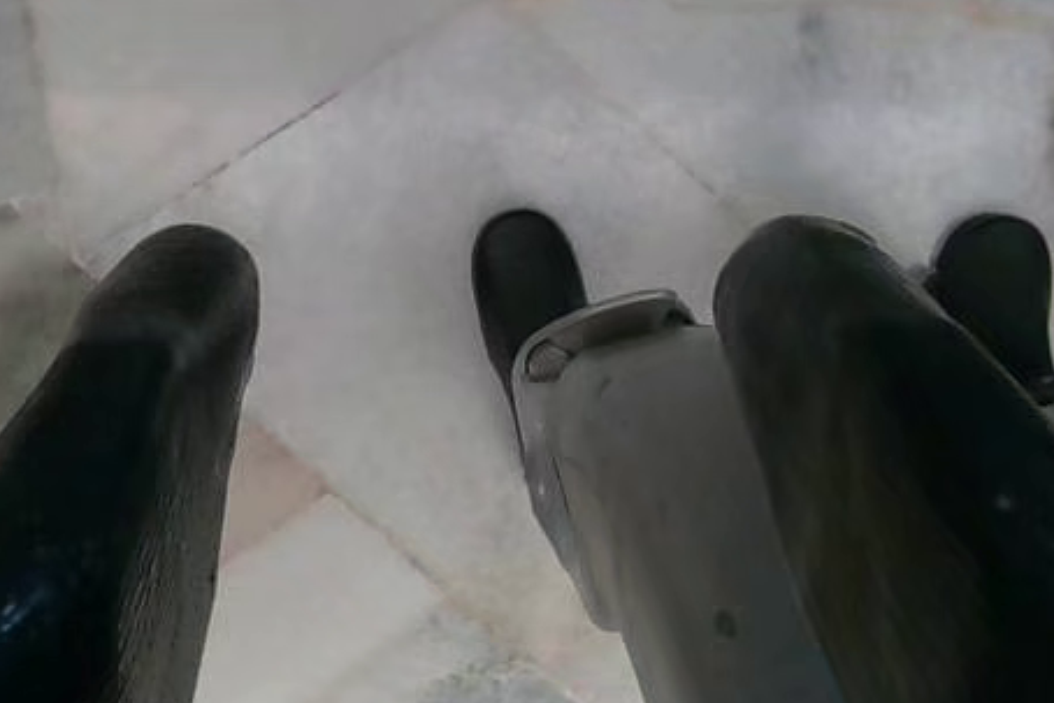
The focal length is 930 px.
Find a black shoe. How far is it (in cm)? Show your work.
Pixel: (525, 274)
Opposite edges: (478, 315), (584, 289)
Size in the image = √((584 - 478)² + (315 - 289)²) = 109 px
Actual size ≈ 6.8 cm
Depth = focal length · actual size / size in the image = 930 · 6.8 / 109 = 58.0 cm
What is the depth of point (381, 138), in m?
0.60
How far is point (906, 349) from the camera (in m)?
0.07
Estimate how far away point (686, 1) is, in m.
0.58
